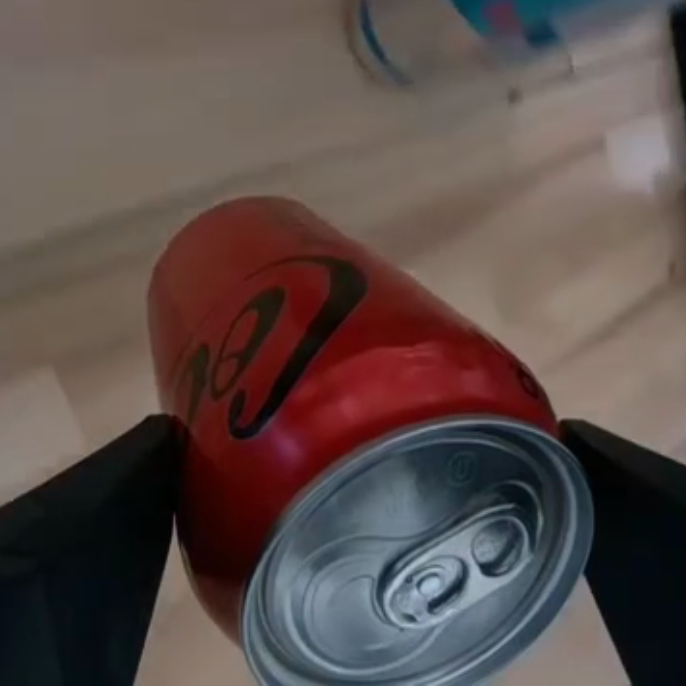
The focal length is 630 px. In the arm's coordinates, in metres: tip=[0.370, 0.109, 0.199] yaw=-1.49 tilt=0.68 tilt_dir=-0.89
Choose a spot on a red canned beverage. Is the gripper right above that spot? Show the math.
Red canned beverage: at (384, 519)
Spot straight below the gripper: (384, 454)
Gap right in the image: about -0.014 m
Gap up in the image: about -0.005 m
Image right, in the arm's axes = (cos(yaw), sin(yaw)) = (cos(-1.49), sin(-1.49)) = (0.081, -0.997)
Image up, in the arm's axes = (-sin(yaw), cos(yaw)) = (0.997, 0.081)
Move = gap right * image right + gap up * image up = -0.014 * (0.081, -0.997) + (-0.005) * (0.997, 0.081) = (-0.006, 0.014) m
Target = tip + move = (0.370, 0.109) + (-0.006, 0.014) = (0.364, 0.123) m
Distance to move = sqrt((-0.006)^2 + 0.014^2) = 0.015 m
Lined up (within 0.02 m)? 0.015 < 0.02, so yes
